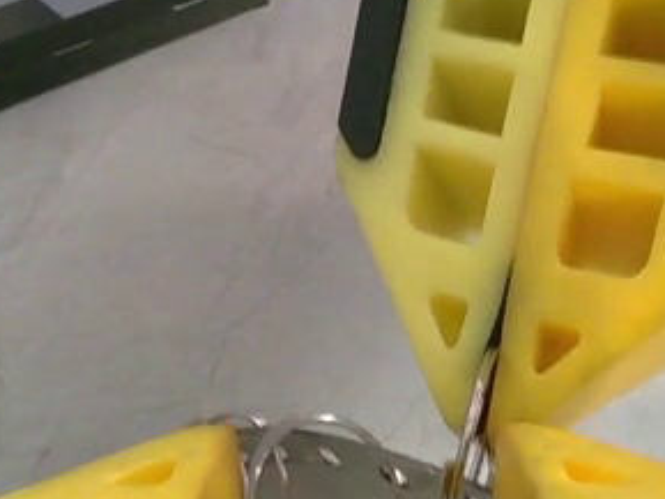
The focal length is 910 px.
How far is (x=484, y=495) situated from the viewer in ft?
0.349

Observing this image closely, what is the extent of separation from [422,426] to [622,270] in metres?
0.238

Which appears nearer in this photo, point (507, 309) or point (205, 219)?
point (507, 309)

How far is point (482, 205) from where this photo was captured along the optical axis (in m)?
0.112

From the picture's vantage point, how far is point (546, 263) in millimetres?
103

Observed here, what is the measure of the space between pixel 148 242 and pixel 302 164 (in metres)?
0.088

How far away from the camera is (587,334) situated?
0.101 meters

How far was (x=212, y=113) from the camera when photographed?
1.609 feet

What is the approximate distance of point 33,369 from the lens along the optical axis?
364 mm

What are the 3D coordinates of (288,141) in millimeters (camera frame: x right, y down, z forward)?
(-23, -57, 469)

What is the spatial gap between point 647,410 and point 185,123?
276 mm

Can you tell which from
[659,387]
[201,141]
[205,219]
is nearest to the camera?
[659,387]

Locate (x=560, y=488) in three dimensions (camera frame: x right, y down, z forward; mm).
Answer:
(19, 20, 78)

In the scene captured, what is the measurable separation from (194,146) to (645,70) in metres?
0.388

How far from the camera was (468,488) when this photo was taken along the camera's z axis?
10.8cm

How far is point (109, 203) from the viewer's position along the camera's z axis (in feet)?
1.436

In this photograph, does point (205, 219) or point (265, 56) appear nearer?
point (205, 219)

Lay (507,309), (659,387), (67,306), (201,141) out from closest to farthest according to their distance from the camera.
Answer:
(507,309) < (659,387) < (67,306) < (201,141)

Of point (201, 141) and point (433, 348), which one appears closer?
point (433, 348)

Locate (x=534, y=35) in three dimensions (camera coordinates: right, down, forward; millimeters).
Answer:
(23, -25, 101)

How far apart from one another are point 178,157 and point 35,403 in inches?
6.14

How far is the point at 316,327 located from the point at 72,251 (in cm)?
12.1

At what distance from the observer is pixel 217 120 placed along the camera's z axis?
1.589 feet
